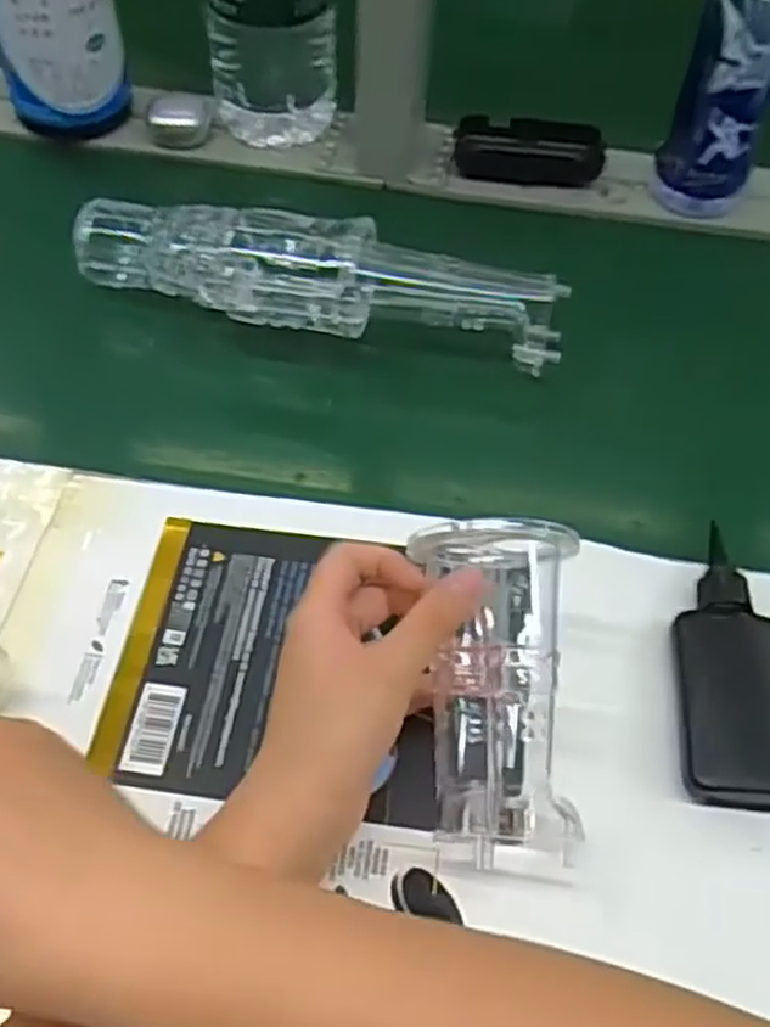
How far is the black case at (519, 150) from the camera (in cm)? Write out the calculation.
Endpoints: (453, 147), (606, 158)
Real size ≈ 11.6 cm
Size in pixels = √((606 − 453)² + (158 − 147)²) = 153 px
Focal length ≈ 910 px
Distance = focal length × real size / size in pixels = 910 × 11.6 / 153 = 69.0 cm
